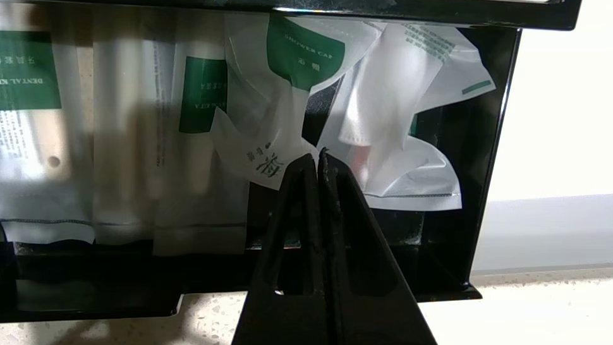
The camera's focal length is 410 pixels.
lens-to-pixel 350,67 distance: 15.7 cm.
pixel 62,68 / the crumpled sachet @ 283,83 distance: 8.3 cm.
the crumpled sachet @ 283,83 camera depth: 15.2 cm.
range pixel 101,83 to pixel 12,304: 9.0 cm.
